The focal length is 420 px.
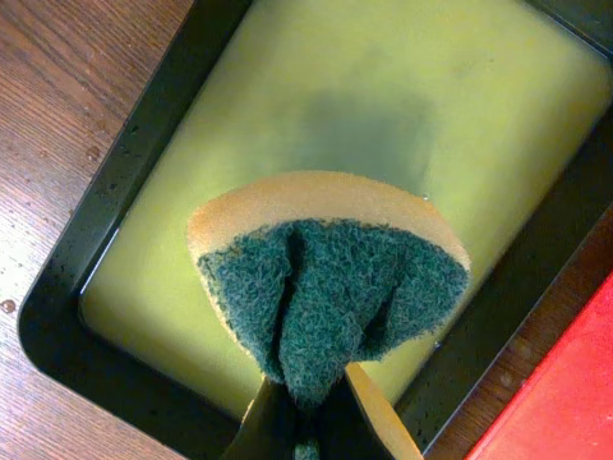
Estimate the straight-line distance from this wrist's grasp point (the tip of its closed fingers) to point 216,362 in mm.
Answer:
140

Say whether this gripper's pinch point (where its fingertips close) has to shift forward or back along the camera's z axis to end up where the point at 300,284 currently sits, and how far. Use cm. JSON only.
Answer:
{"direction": "back", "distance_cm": 2.2}

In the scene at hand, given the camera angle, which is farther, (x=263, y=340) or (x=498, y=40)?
(x=498, y=40)

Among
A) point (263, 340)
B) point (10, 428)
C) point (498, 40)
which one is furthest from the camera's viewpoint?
point (10, 428)

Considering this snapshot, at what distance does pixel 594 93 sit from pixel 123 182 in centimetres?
23.2

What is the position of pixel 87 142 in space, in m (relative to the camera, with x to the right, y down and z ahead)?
(-0.111, -0.044, 0.211)

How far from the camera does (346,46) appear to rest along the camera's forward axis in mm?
202

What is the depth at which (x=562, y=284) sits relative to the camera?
8.44 inches

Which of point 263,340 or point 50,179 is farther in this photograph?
point 50,179

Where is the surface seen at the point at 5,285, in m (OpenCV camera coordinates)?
(-0.161, 0.030, 0.222)

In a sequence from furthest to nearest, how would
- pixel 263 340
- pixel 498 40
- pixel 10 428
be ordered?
pixel 10 428
pixel 498 40
pixel 263 340

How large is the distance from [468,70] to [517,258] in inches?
3.75

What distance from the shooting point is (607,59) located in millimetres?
198

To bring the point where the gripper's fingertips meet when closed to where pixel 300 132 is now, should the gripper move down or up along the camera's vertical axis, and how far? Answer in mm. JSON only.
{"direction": "up", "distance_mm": 83}

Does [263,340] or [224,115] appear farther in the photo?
[224,115]

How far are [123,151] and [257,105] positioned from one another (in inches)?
2.62

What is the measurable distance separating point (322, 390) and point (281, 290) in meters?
0.019

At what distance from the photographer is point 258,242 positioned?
0.069m

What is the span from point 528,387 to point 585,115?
0.471ft

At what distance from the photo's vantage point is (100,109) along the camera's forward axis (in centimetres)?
20.8

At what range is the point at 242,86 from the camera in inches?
8.06

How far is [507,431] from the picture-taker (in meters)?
0.223

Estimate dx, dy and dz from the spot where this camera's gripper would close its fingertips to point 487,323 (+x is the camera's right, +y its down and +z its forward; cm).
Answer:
(8.4, 1.0, 9.7)

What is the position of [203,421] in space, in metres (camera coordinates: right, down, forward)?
(-0.052, 0.097, 0.211)

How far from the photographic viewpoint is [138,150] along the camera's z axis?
0.191 m

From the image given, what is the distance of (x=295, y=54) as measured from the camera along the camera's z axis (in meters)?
0.203

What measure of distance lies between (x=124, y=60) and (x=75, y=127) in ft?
0.137
